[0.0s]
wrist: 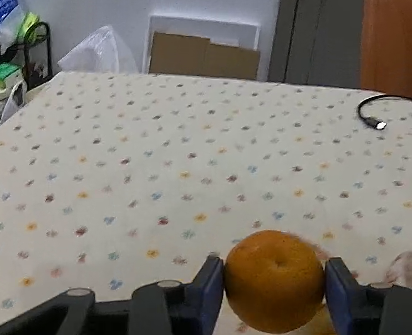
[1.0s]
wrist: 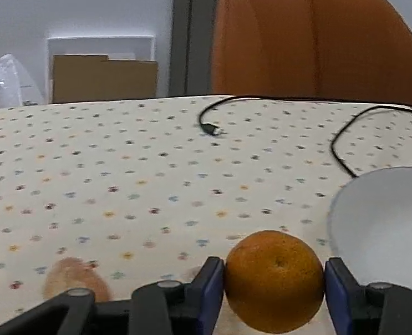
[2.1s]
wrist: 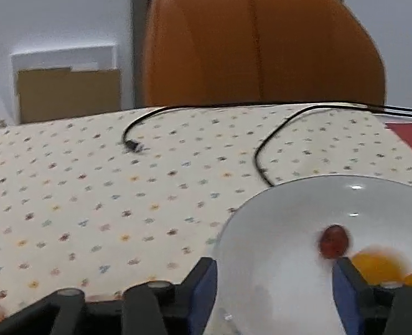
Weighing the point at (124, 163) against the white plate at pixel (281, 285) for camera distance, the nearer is the white plate at pixel (281, 285).
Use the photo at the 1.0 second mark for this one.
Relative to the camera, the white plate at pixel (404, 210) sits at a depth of 0.30 m.
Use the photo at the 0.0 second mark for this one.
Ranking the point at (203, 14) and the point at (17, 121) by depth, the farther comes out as the point at (203, 14).
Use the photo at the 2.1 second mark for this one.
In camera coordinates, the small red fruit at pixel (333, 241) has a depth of 0.27 m.
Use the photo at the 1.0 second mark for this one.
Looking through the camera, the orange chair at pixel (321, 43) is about 0.68 m away.
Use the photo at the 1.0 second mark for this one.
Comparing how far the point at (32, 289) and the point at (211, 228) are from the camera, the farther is the point at (211, 228).
